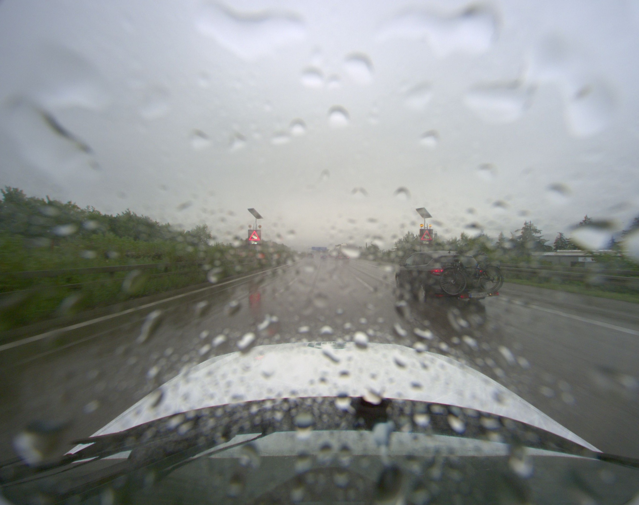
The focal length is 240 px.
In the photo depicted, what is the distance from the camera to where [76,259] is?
781 centimetres

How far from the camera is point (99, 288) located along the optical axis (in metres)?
6.87

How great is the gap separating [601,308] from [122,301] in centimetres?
1362

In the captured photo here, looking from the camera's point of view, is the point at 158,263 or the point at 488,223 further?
the point at 158,263

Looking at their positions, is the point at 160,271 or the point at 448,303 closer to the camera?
the point at 448,303

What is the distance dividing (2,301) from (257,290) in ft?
73.1

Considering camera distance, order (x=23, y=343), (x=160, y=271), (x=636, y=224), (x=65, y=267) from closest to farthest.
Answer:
(x=23, y=343) → (x=65, y=267) → (x=160, y=271) → (x=636, y=224)

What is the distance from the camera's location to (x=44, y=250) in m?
5.98

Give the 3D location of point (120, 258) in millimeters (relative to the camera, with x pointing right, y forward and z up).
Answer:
(-7976, 9390, -275)

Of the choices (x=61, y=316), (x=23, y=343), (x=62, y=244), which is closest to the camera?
(x=23, y=343)

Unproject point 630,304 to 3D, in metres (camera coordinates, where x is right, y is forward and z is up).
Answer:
(8.73, 6.80, -1.51)

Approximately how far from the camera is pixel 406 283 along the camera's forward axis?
29.4ft

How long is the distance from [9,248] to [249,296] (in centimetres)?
2216

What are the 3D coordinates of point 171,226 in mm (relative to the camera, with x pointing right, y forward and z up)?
(-30148, 47238, 4866)

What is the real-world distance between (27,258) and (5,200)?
2976 cm

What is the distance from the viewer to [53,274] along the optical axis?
612cm

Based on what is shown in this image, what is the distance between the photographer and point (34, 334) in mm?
5199

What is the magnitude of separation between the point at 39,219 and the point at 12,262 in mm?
28705

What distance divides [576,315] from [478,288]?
88.5 inches

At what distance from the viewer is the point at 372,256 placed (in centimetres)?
5080

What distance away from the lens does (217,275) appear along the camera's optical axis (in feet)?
46.6

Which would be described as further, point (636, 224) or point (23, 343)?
point (636, 224)

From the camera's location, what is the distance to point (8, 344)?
191 inches
